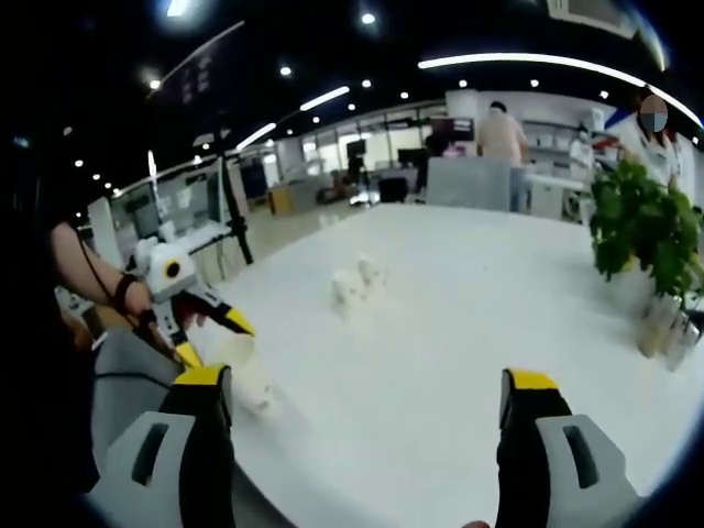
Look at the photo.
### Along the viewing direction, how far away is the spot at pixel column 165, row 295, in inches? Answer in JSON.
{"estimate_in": 8.8}

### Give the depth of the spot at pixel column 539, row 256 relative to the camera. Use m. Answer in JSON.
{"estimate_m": 0.521}

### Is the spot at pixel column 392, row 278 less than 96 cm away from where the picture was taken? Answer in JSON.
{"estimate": true}

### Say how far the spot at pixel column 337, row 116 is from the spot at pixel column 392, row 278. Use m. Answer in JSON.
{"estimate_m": 6.480}

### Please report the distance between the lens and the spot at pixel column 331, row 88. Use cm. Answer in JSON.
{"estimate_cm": 375.4}

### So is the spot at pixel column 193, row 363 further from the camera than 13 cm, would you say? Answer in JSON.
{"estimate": true}

